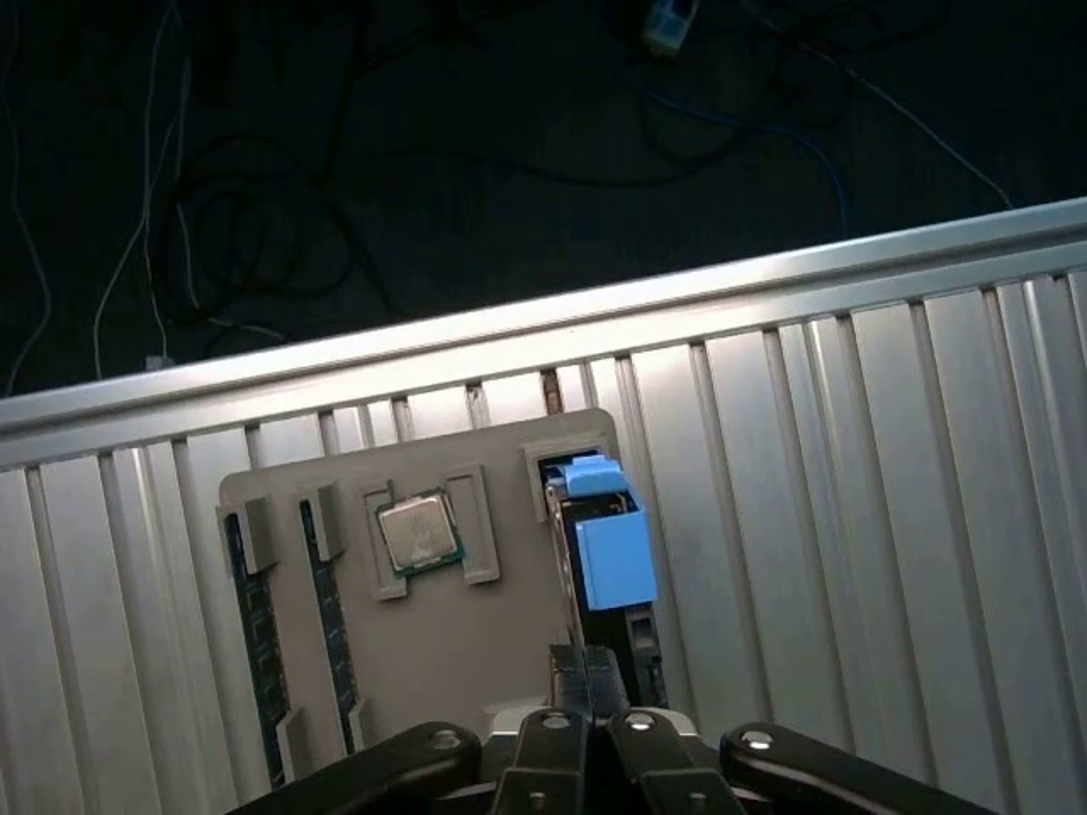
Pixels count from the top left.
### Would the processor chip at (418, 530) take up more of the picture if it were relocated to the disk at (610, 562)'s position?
yes

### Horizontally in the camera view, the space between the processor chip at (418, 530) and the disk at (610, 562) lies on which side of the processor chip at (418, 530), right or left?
right

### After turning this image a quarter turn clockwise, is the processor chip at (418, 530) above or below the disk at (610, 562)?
above

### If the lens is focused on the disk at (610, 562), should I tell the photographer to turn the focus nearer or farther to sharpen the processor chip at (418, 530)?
farther

